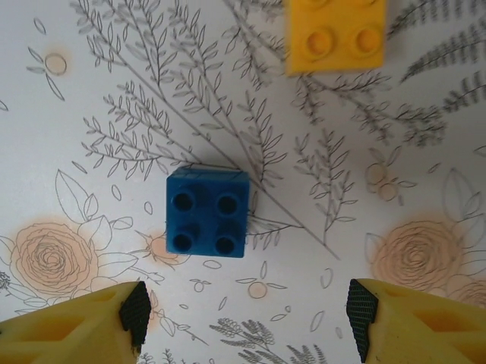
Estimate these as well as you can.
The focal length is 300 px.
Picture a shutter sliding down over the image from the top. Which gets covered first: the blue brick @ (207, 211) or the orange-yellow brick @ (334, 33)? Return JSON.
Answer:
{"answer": "the orange-yellow brick"}
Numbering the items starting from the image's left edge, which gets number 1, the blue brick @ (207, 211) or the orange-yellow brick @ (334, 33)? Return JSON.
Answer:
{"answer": "the blue brick"}
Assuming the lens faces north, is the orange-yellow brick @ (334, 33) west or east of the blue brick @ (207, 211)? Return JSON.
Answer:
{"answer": "east"}
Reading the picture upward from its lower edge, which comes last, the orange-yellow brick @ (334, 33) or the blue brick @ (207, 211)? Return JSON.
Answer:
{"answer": "the orange-yellow brick"}
